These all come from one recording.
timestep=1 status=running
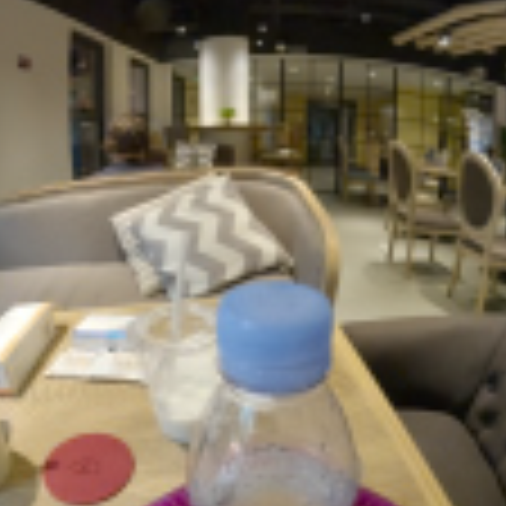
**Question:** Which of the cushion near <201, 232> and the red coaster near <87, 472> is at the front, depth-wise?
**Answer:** the red coaster

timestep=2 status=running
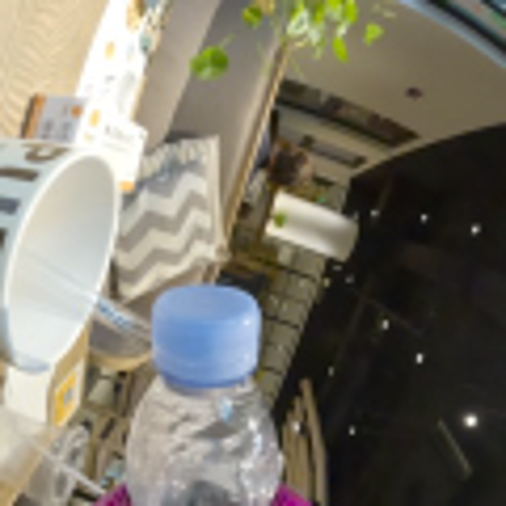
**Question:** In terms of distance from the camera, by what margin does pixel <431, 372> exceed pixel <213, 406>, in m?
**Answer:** roughly 2.98 m

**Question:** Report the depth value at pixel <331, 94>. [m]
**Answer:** roughly 3.34 m

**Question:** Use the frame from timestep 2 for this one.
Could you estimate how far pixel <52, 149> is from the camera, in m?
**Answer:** roughly 0.11 m

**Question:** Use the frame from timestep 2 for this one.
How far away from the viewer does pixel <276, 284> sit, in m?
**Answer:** roughly 6.38 m

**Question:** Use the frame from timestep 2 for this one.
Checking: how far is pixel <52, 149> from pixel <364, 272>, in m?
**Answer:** roughly 5.68 m

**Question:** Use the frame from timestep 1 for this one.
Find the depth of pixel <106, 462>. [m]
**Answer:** roughly 0.30 m

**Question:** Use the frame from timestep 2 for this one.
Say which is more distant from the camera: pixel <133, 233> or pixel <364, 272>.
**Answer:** pixel <364, 272>

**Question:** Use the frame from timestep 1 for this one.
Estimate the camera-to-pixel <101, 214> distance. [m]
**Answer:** roughly 1.47 m

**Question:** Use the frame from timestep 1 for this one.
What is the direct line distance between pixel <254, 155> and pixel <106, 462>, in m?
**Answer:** roughly 5.10 m

